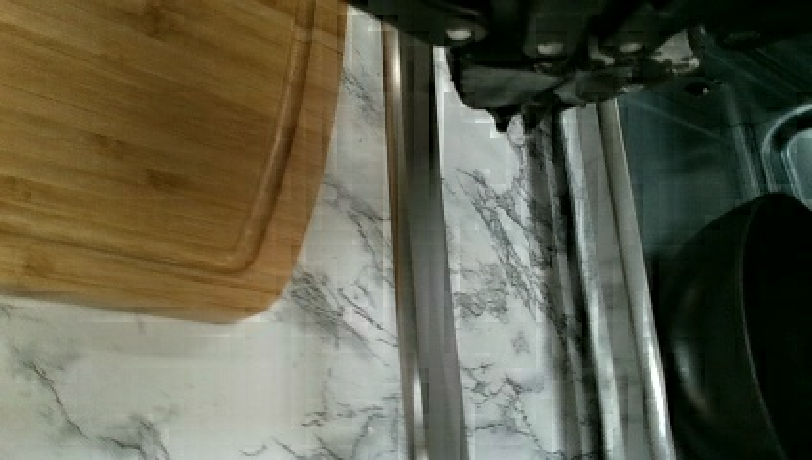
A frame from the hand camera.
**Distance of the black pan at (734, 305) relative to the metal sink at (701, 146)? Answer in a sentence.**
They're about 18.5 centimeters apart.

